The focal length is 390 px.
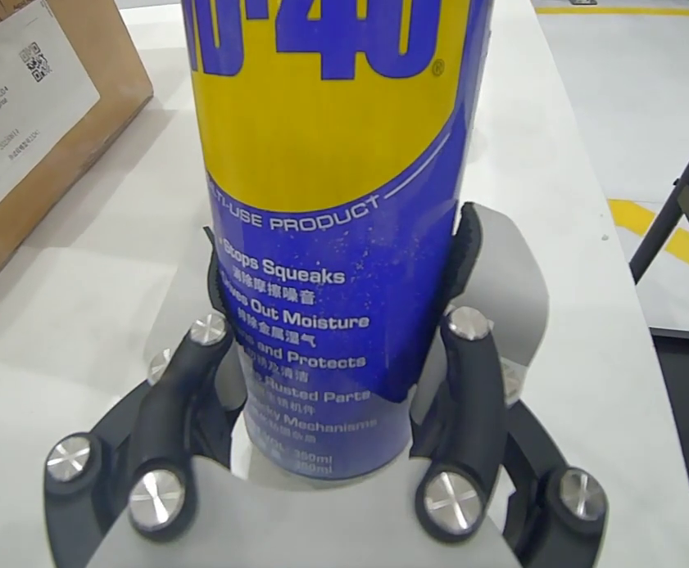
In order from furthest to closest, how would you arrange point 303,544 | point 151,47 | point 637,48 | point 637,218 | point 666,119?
1. point 637,48
2. point 666,119
3. point 637,218
4. point 151,47
5. point 303,544

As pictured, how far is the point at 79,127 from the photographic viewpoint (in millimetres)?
256

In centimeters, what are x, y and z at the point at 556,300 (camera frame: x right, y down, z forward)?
(9.6, 0.8, 18.2)

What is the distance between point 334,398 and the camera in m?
0.103

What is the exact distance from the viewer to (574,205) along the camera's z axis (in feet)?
0.697

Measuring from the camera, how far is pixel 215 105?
66 millimetres

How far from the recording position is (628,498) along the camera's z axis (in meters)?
0.139

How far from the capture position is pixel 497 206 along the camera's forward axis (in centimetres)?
21.6

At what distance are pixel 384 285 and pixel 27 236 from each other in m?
0.262

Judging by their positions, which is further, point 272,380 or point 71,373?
point 71,373

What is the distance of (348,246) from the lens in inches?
3.06

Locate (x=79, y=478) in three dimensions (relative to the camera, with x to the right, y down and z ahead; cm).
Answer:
(-4.7, 3.4, 6.9)

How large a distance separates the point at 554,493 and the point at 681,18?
254.5cm

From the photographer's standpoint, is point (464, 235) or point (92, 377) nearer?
point (464, 235)

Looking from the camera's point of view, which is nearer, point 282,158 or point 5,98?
point 282,158

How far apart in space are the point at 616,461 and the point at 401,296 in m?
0.117

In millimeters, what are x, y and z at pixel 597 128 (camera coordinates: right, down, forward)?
(830, -503, 1235)

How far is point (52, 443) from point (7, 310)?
0.091m

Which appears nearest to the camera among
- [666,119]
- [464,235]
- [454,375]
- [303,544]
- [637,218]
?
[303,544]

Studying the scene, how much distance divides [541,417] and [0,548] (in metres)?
0.209

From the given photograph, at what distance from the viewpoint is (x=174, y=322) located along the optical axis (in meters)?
0.092

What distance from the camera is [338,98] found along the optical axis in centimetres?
6.1

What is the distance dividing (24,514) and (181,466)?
0.143 m
